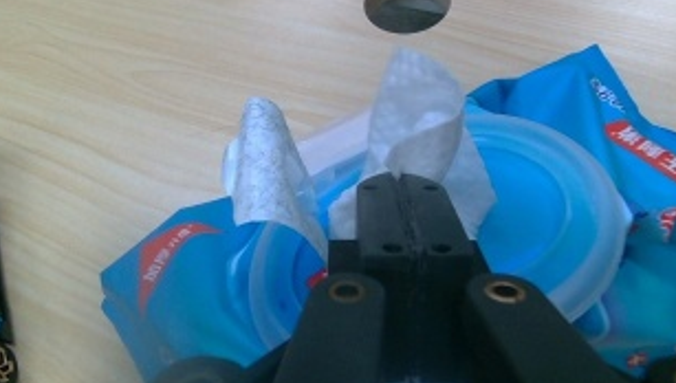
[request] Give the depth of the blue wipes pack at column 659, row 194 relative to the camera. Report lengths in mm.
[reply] 153 millimeters
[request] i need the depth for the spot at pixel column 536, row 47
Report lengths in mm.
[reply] 245 millimeters
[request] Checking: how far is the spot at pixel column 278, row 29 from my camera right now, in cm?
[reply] 27.8 centimeters
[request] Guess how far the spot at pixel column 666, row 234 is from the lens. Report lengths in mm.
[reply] 143 millimeters
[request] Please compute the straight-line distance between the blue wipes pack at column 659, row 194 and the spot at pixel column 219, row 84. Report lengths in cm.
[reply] 21.5 centimeters
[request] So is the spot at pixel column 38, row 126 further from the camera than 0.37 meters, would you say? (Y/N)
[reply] N
